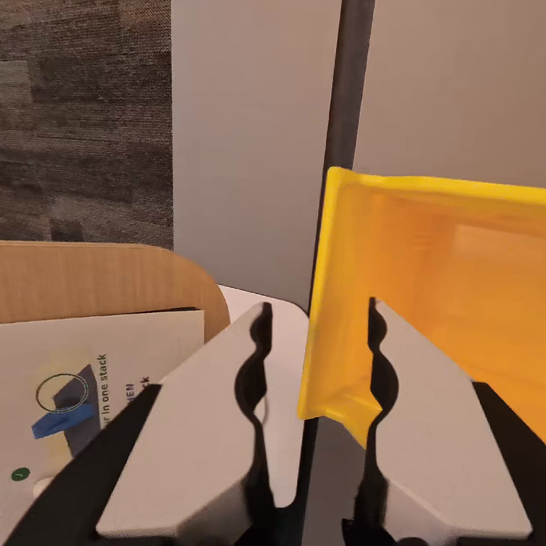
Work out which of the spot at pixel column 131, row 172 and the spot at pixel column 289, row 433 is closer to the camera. The spot at pixel column 289, row 433.
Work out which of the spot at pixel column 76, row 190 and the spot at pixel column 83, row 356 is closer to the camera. The spot at pixel column 83, row 356.
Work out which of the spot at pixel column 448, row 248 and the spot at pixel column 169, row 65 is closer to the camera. The spot at pixel column 448, row 248.
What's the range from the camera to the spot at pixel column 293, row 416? 349 millimetres.
